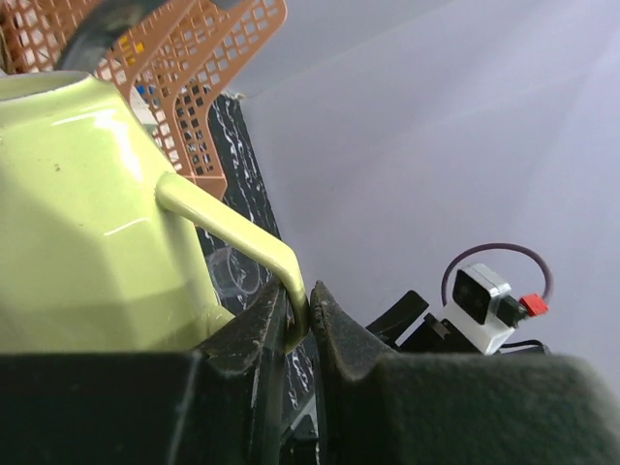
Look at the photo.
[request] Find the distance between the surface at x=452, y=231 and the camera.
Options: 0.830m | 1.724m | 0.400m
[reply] 0.830m
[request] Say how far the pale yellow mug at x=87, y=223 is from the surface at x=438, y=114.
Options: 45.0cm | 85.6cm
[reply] 85.6cm
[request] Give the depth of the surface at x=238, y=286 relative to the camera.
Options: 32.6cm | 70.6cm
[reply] 70.6cm
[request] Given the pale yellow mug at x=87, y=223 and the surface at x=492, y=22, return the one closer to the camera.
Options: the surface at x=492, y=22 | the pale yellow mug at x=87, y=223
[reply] the pale yellow mug at x=87, y=223
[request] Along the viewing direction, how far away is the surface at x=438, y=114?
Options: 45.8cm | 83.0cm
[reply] 83.0cm
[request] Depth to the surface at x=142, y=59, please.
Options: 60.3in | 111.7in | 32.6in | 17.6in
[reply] 17.6in
